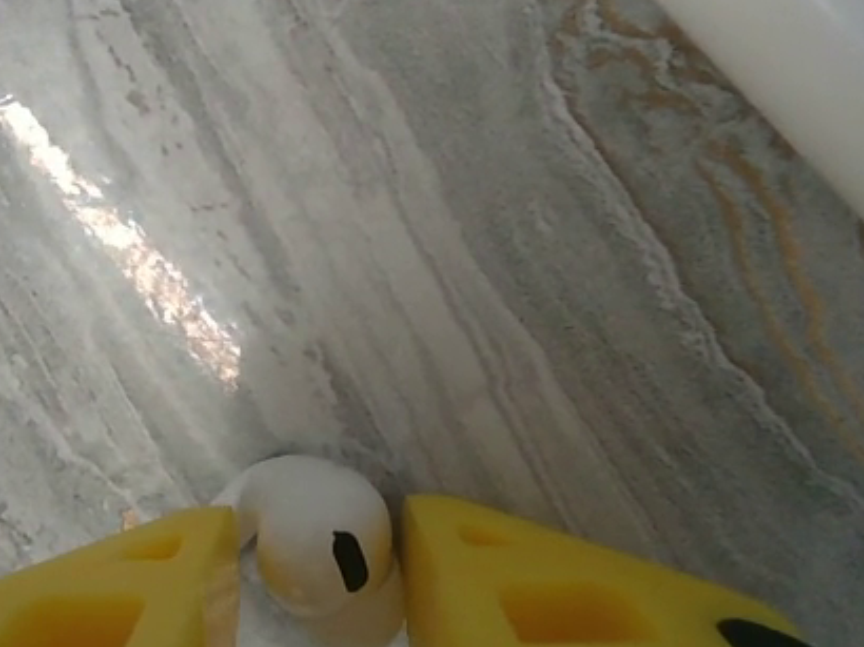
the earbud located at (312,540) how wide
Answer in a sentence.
It measures about 0.015 meters.

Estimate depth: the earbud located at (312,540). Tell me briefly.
Estimated at 0.085 meters.

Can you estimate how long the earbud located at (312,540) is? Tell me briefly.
Roughly 0.025 meters at its longest.

